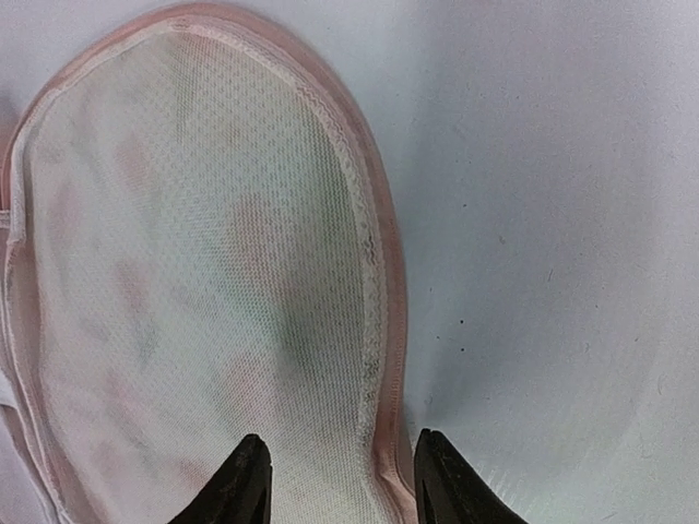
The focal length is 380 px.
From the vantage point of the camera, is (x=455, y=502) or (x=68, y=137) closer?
(x=455, y=502)

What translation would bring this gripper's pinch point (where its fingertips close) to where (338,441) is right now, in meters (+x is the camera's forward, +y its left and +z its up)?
(0.008, 0.002, -0.001)

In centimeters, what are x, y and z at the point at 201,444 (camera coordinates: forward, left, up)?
(11.8, 5.0, -6.5)

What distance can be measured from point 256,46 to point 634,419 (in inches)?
6.16

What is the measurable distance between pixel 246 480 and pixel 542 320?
80mm

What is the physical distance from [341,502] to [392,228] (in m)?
0.09

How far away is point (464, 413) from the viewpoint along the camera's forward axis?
9.4 centimetres

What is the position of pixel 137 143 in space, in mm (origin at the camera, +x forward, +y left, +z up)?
(108, 68, 40)

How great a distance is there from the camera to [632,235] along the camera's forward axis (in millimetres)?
78

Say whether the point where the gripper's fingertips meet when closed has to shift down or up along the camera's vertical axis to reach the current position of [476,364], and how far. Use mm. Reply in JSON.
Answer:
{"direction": "up", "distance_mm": 25}

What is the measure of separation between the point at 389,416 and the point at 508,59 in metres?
0.10

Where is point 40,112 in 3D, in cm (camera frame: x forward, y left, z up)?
(12.4, 13.8, 6.9)

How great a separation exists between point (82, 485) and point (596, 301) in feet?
0.82

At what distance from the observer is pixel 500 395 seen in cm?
9.1

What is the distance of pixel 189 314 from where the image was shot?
109 millimetres

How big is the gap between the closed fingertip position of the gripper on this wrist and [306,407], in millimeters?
17

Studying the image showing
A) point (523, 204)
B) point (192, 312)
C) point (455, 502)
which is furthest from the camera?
point (192, 312)

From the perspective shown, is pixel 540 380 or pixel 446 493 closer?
pixel 446 493

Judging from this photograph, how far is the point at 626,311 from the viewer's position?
0.08 metres

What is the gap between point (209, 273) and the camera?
10.5 cm

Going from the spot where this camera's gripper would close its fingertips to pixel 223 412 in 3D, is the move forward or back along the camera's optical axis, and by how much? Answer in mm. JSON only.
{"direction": "forward", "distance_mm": 18}

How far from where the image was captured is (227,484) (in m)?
0.07

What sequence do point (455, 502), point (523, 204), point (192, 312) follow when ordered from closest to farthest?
point (455, 502) → point (523, 204) → point (192, 312)

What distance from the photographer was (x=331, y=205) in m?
0.10

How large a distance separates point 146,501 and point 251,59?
186mm

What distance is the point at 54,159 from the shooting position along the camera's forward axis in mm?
124
